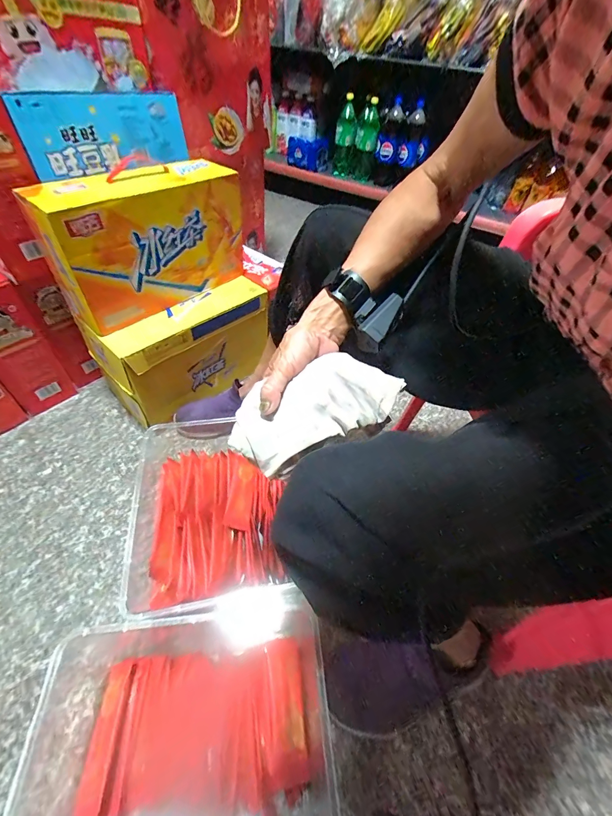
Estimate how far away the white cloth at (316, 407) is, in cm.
34.5
